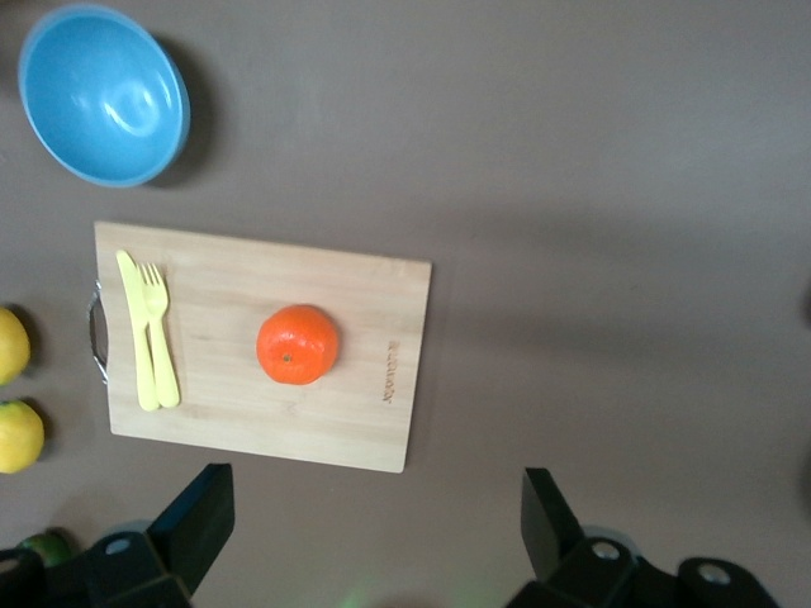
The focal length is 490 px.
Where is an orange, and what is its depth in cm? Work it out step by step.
Pixel: (297, 341)
Opposite edges: (263, 368), (332, 321)
Span in pixels = √((332 - 263)² + (368 - 321)²) = 83 px
True span ≈ 7.7 cm
Distance from the camera = focal length × true span / span in pixels = 490 × 7.7 / 83 = 45.5 cm
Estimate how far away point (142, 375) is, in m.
0.513
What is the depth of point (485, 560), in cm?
58.9
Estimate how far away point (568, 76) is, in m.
0.431
